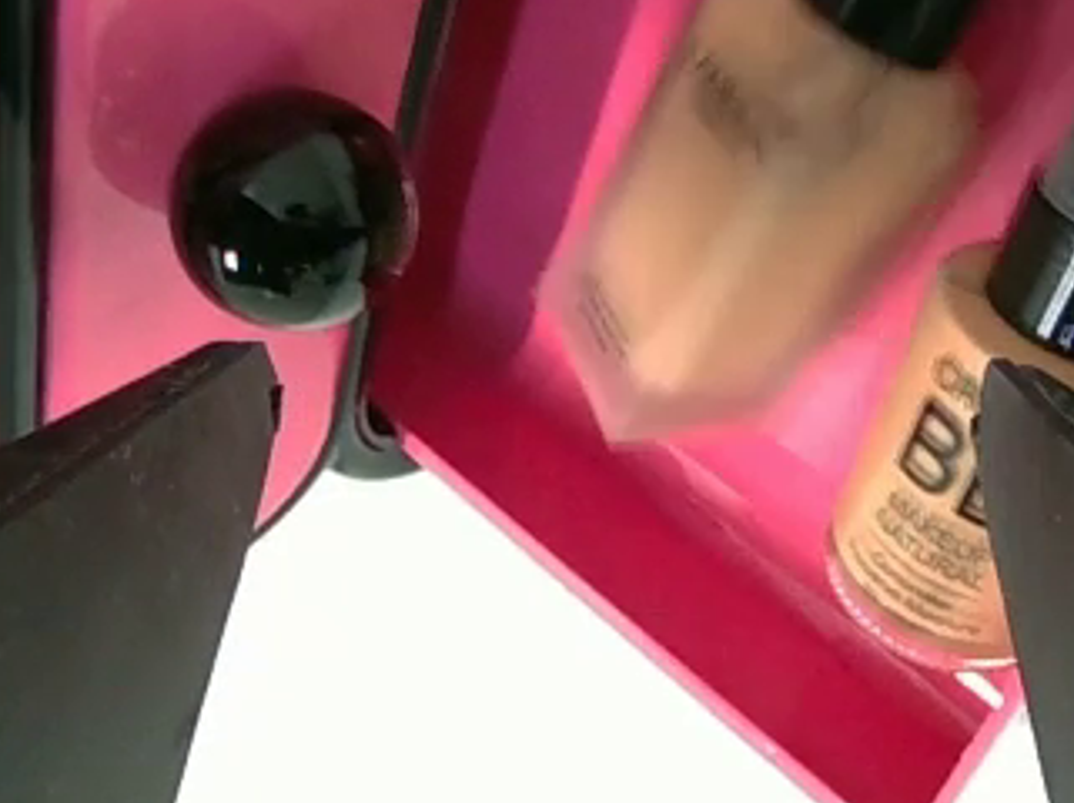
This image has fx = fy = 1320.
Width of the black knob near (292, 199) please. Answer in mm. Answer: 29 millimetres
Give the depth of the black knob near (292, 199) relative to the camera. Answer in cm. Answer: 15.9 centimetres
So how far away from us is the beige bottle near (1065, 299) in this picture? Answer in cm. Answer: 15.8 centimetres
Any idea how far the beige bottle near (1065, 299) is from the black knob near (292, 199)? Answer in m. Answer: 0.094 metres
